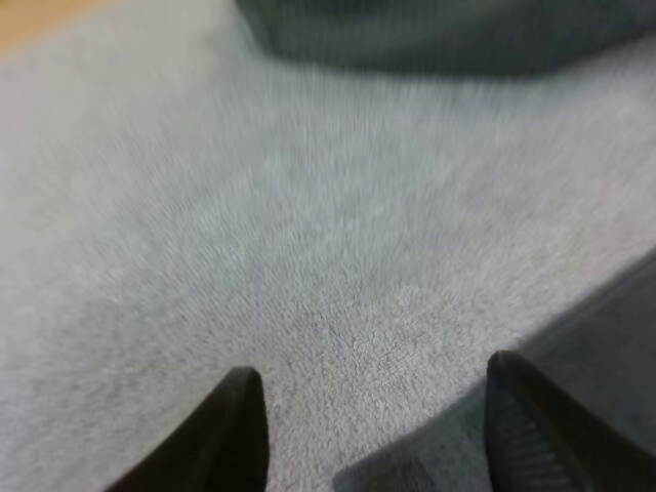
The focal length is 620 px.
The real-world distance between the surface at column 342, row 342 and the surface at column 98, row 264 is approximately 124 mm.
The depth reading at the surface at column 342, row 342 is 289 mm.
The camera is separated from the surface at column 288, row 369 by 286 mm.
